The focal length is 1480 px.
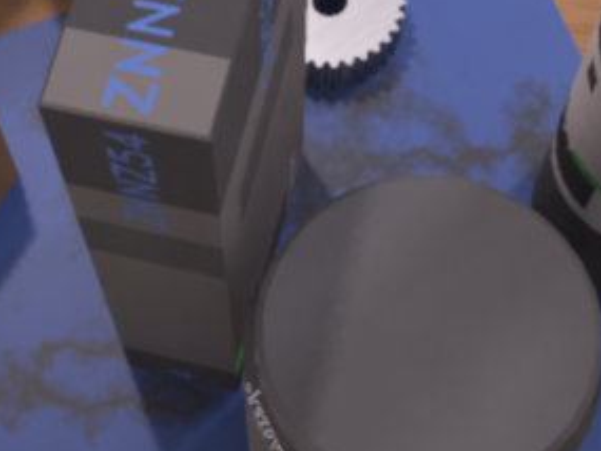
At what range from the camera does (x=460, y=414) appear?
346mm

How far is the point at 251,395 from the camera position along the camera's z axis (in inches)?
14.42

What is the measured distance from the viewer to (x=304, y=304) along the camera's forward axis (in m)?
0.35

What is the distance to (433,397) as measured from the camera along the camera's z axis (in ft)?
1.14

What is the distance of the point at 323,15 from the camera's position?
1.725 feet

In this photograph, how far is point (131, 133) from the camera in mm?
302

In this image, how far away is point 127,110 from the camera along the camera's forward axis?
0.30 metres

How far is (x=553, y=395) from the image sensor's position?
34.8 cm
